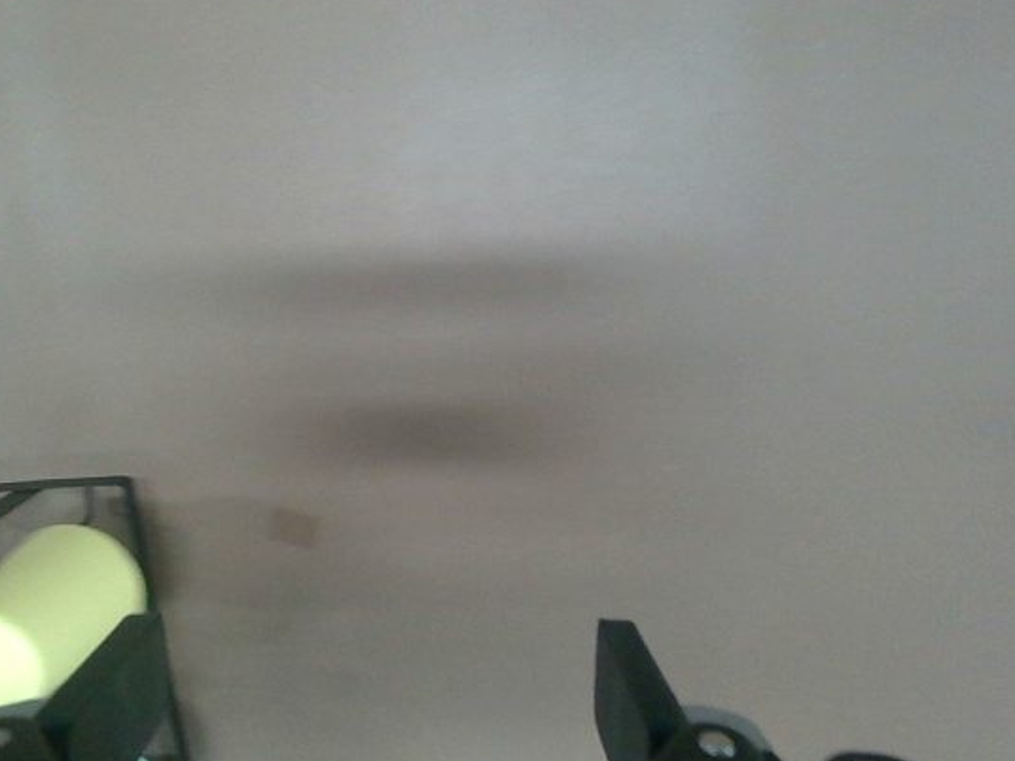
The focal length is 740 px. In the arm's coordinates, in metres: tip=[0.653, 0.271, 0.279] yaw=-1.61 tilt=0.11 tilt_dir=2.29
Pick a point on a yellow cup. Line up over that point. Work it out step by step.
Yellow cup: pixel (8, 644)
Where the gripper would land: (451, 378)
Offset right in the image ≈ -0.195 m
Offset up in the image ≈ -0.093 m
Image right, in the arm's axes = (cos(yaw), sin(yaw)) = (cos(-1.61), sin(-1.61)) = (-0.039, -0.999)
Image up, in the arm's axes = (-sin(yaw), cos(yaw)) = (0.999, -0.039)
Move = offset right × image right + offset up × image up = -0.195 × (-0.039, -0.999) + (-0.093) × (0.999, -0.039) = (-0.085, 0.198) m
Goal = tip + move = (0.653, 0.271) + (-0.085, 0.198) = (0.568, 0.469) m
Length of the move = √((-0.085)² + 0.198²) = 0.215 m
Lined up before the move (within 0.02 m)? 0.215 ≥ 0.02, so no
